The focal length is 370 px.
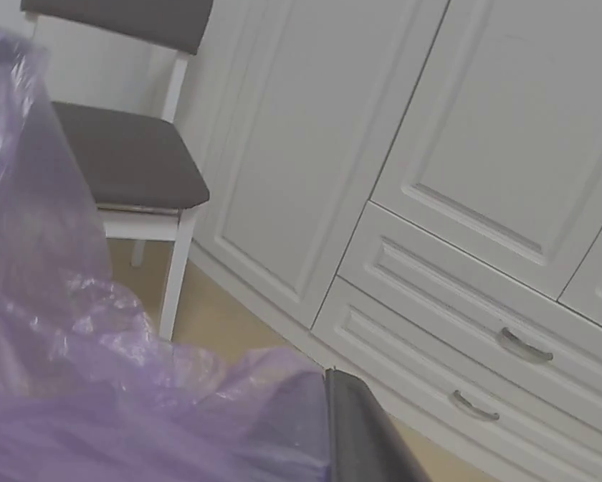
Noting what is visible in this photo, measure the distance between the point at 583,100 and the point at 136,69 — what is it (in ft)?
4.169

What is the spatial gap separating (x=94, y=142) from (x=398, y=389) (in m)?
0.783

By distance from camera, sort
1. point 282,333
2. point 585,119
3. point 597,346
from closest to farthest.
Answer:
point 585,119 < point 597,346 < point 282,333

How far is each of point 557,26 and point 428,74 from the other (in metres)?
0.236

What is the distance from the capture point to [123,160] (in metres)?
0.535

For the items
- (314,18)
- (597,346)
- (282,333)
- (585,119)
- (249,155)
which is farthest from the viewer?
(282,333)

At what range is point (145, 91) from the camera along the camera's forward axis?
1.036 metres

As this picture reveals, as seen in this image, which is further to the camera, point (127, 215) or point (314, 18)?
point (314, 18)

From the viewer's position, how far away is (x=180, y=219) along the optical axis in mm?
557

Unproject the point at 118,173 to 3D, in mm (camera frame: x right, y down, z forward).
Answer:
(-259, -89, 491)

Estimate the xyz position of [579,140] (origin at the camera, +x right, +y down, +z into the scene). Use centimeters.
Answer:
(44.9, -14.8, 49.1)

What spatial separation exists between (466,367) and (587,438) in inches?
11.82

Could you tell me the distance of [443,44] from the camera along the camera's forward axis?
566 millimetres

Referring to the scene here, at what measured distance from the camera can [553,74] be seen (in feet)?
1.588

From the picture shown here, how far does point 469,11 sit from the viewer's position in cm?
52.4

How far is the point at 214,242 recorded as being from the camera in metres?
1.013

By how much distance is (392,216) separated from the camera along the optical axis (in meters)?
0.705

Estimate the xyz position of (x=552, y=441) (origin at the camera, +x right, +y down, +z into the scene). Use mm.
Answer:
(503, 428, 631)

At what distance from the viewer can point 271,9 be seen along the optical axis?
73.3 centimetres

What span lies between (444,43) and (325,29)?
0.251 meters

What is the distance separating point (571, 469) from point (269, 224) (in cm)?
87.5

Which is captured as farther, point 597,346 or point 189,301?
point 189,301
